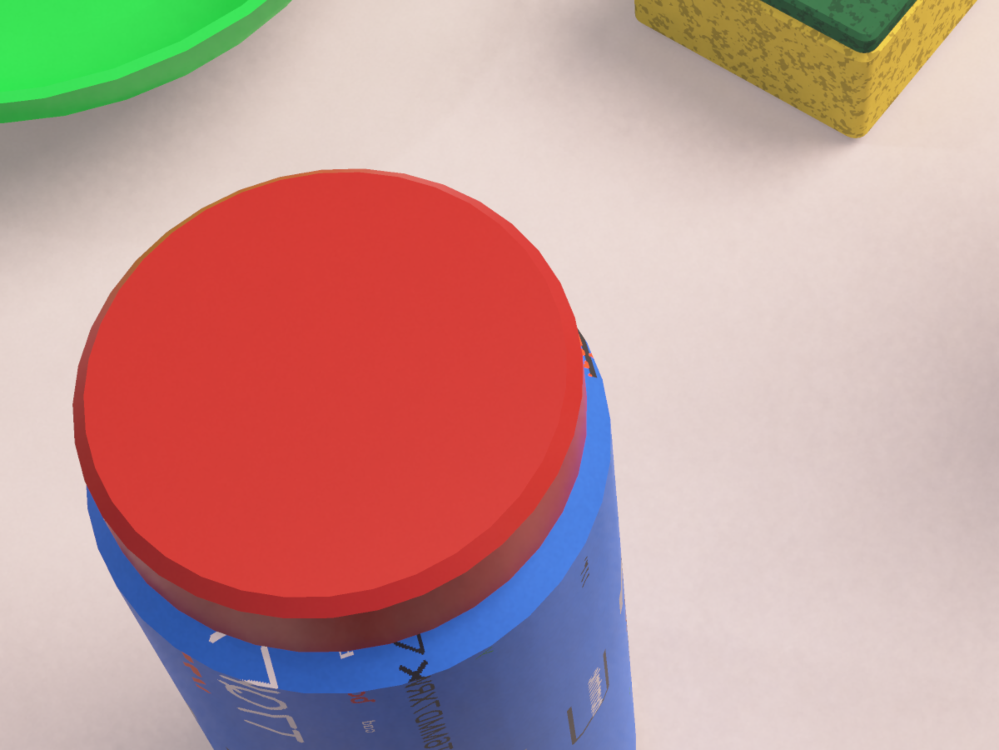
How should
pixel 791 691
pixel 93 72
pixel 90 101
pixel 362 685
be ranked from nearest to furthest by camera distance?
pixel 362 685 → pixel 791 691 → pixel 90 101 → pixel 93 72

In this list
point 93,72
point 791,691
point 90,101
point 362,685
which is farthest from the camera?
point 93,72

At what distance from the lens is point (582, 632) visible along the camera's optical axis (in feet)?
0.991

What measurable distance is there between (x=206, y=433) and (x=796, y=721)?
17.4 centimetres

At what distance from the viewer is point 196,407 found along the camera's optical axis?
0.274 metres

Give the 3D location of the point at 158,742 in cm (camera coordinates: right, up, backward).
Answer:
(-6.7, -7.2, -41.4)

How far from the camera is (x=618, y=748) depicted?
362 millimetres

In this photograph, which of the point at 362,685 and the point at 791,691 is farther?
the point at 791,691

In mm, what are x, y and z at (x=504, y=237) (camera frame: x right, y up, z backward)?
(1, 19, -283)

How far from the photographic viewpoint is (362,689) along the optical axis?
0.900 feet

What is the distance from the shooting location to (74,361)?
459 millimetres

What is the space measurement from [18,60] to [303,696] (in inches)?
10.38

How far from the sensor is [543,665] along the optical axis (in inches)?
11.59

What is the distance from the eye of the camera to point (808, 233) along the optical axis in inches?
18.09

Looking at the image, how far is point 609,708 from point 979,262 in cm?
16.0

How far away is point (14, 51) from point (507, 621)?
0.894 ft

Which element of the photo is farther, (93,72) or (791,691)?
(93,72)

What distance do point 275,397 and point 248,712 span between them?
1.81 inches

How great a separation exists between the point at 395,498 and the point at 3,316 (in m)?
0.225

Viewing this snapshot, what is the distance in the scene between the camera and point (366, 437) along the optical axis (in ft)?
0.886

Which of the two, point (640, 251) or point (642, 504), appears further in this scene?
point (640, 251)

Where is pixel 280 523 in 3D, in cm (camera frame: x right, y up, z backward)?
(-2.7, -1.9, -26.5)

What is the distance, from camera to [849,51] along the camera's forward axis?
44.5 centimetres
